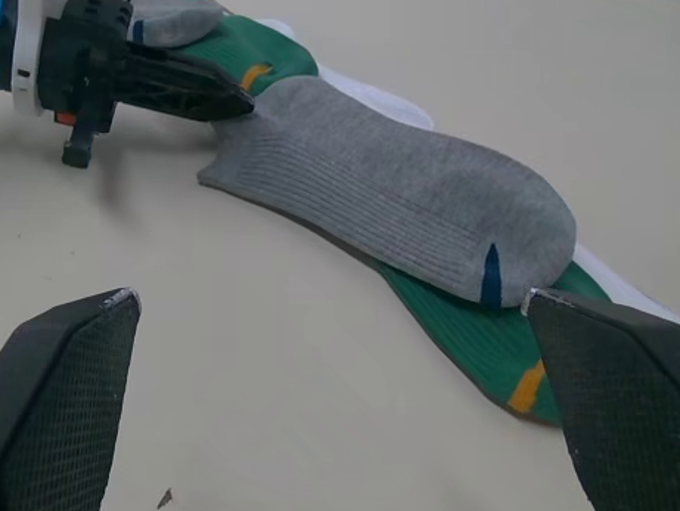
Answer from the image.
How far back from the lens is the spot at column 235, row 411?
Around 8.1 inches.
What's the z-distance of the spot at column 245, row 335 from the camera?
It's about 9.1 inches away.
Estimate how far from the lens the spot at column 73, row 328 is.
2.9 inches, roughly.
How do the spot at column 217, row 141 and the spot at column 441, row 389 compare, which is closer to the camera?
I'd say the spot at column 441, row 389.
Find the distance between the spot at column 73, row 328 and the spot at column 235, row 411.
I'd say 5.5 inches.
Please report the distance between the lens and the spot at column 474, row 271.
The spot at column 474, row 271 sits about 9.8 inches away.
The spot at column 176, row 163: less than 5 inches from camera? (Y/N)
N.
